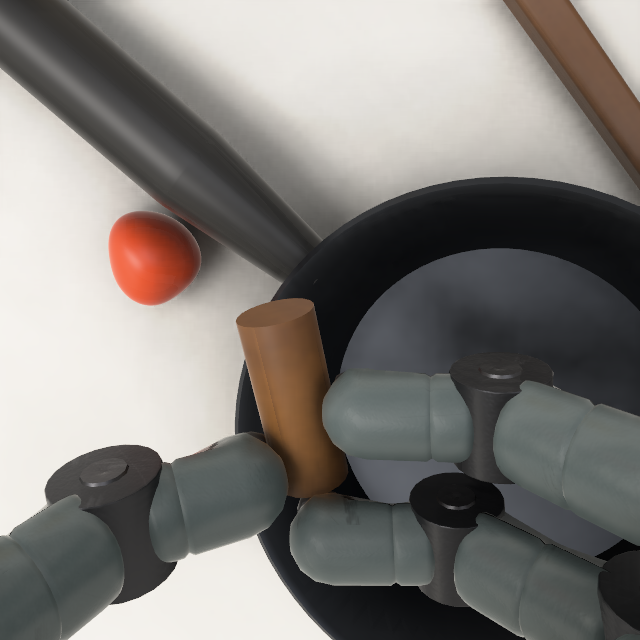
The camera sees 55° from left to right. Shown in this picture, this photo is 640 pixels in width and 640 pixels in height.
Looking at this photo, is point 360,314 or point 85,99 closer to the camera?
point 85,99

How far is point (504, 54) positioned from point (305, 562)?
0.134m

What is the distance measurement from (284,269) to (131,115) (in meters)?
0.048

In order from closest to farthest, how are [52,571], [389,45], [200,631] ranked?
[52,571]
[389,45]
[200,631]

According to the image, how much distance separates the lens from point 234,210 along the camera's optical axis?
5.49 inches

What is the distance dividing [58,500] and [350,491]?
103 millimetres

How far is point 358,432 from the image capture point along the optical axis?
0.324ft

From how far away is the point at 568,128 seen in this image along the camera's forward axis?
167 mm

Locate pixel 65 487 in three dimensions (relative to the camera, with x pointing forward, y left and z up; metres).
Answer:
(0.096, 0.040, -0.026)

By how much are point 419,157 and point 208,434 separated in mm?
105

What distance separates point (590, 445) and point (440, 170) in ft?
0.348

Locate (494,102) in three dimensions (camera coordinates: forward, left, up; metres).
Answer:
(0.164, -0.047, 0.058)

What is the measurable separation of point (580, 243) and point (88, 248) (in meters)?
0.129

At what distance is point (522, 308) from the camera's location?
0.165 meters

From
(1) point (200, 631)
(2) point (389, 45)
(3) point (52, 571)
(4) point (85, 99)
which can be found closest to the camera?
(3) point (52, 571)

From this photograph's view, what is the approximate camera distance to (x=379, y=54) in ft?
0.521

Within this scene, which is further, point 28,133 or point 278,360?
point 28,133

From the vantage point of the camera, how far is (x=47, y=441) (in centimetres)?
19.0

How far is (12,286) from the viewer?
0.174m

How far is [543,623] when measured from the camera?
87 mm

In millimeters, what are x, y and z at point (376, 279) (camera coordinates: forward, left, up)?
(167, -15, 11)

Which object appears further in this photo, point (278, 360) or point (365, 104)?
point (365, 104)

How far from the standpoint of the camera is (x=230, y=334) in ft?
0.595
